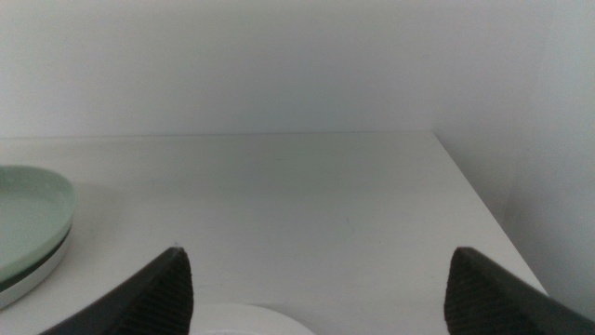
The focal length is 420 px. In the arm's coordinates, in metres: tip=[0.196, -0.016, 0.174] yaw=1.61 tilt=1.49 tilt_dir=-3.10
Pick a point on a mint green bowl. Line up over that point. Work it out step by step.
Mint green bowl: pixel (28, 209)
Going straight down, the gripper lands: below the image
Offset right in the image ≈ -0.298 m
Offset up in the image ≈ 0.296 m
Image right, in the arm's axes = (cos(yaw), sin(yaw)) = (cos(1.61), sin(1.61)) = (-0.039, 0.999)
Image up, in the arm's axes = (-sin(yaw), cos(yaw)) = (-0.999, -0.039)
Move = offset right × image right + offset up × image up = -0.298 × (-0.039, 0.999) + 0.296 × (-0.999, -0.039) = (-0.284, -0.309) m
New position = tip + move = (0.196, -0.016) + (-0.284, -0.309) = (-0.088, -0.325) m
Distance to move = √((-0.284)² + (-0.309)²) = 0.420 m
Lined up before moving (within 0.02 m)? 0.420 ≥ 0.02, so no
